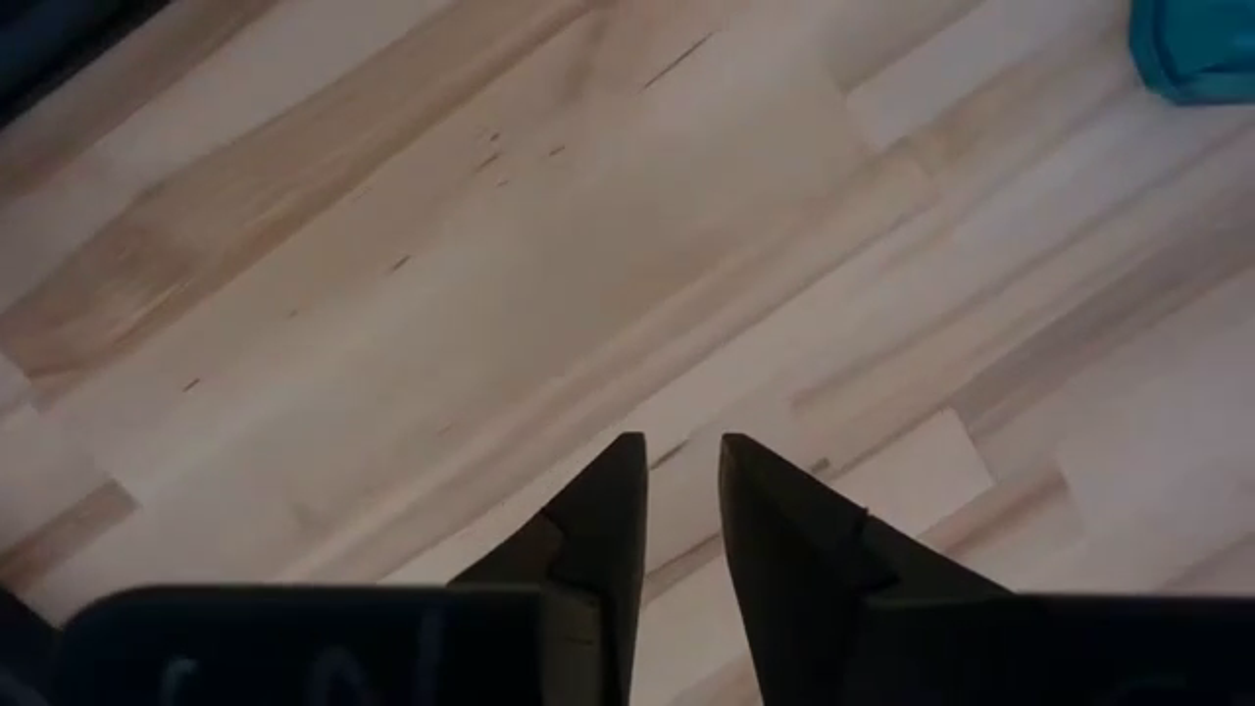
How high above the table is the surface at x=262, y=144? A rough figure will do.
0 centimetres
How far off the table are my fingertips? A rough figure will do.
11 centimetres
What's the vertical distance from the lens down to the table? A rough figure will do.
21 centimetres
